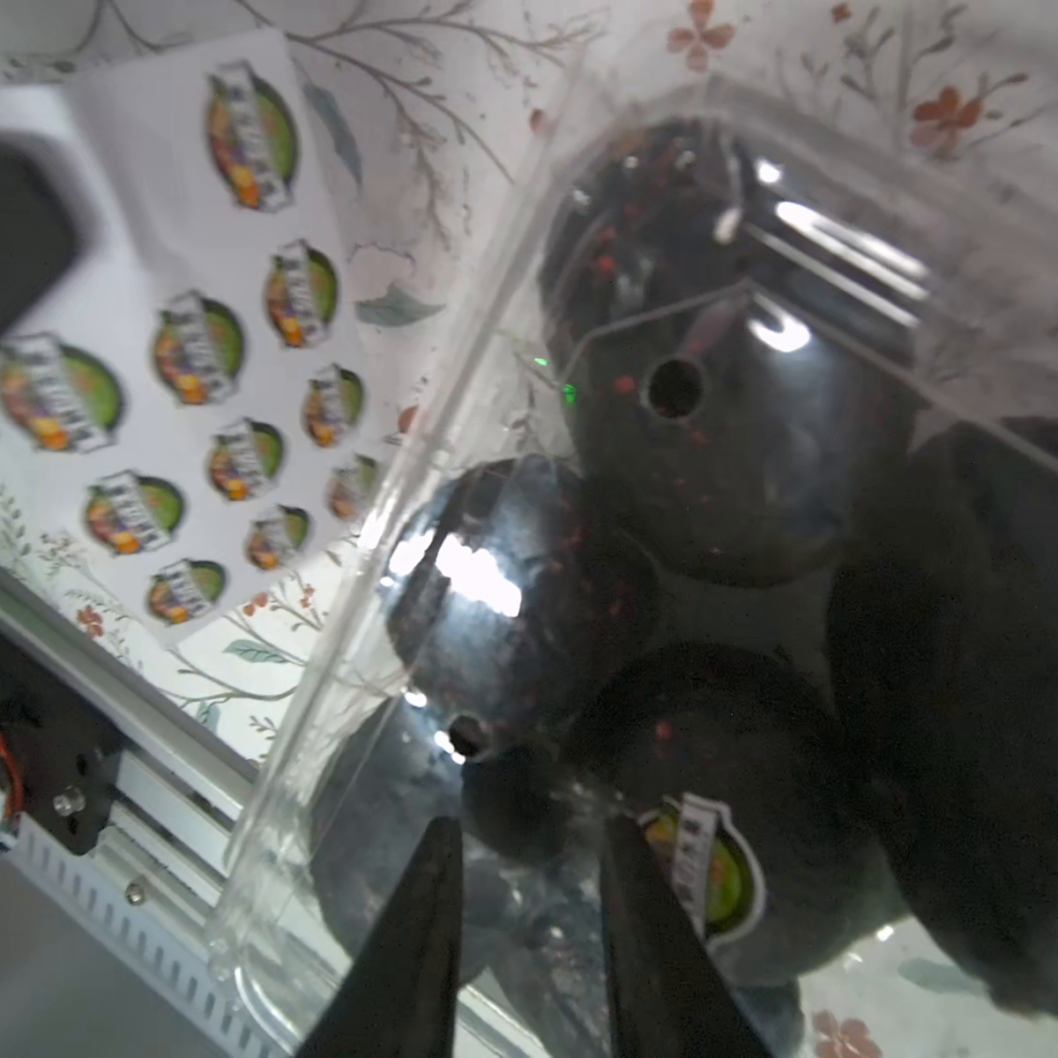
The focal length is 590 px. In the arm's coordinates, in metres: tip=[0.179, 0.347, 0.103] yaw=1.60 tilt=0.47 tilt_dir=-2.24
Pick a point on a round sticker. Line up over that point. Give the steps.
Round sticker: at (710, 875)
Spot straight below the gripper: (643, 651)
Offset right in the picture ~ 0.026 m
Offset up in the picture ~ -0.006 m
Picture right, in the arm's axes = (cos(yaw), sin(yaw)) = (cos(1.60), sin(1.60)) = (-0.029, 1.000)
Picture up, in the arm's axes = (-sin(yaw), cos(yaw)) = (-1.000, -0.029)
Move = offset right * picture right + offset up * picture up = 0.026 * (-0.029, 1.000) + (-0.006) * (-1.000, -0.029) = (0.005, 0.026) m
Goal = tip + move = (0.179, 0.347) + (0.005, 0.026) = (0.184, 0.373) m
Distance to move = sqrt(0.005**2 + 0.026**2) = 0.026 m
Lined up before the move (within 0.02 m)? 0.026 >= 0.02, so no
